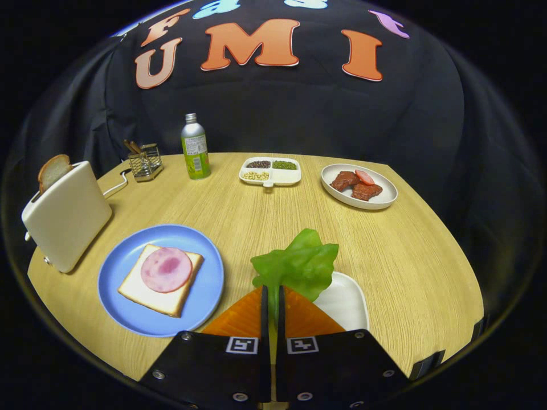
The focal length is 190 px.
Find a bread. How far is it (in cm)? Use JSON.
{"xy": [166, 303], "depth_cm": 17.4}
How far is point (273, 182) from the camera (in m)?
0.438
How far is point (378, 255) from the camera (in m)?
0.277
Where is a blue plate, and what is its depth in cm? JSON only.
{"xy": [151, 323], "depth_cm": 15.5}
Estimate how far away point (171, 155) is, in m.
0.673
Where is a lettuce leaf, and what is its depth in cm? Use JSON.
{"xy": [298, 266], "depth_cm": 15.6}
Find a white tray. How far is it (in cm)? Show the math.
Location: (282, 177)
Edges: (239, 172), (301, 172)
Span in the image = 301 - 239 = 62 px
Real span ≈ 16.8 cm
Distance from the camera = focal length × real span / span in the image = 190 × 16.8 / 62 = 51.5 cm
